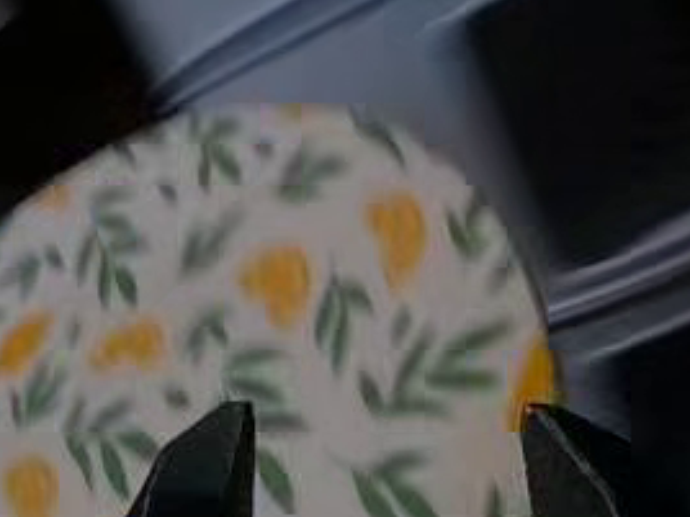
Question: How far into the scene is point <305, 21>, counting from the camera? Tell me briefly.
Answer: It's roughly 29.6 centimetres from the lens.

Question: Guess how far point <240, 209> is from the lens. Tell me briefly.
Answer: Depth: 20.9 centimetres.

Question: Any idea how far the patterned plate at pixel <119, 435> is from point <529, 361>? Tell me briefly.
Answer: It comes to 8.3 centimetres.

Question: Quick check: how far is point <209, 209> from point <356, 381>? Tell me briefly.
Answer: I get 6.6 centimetres.

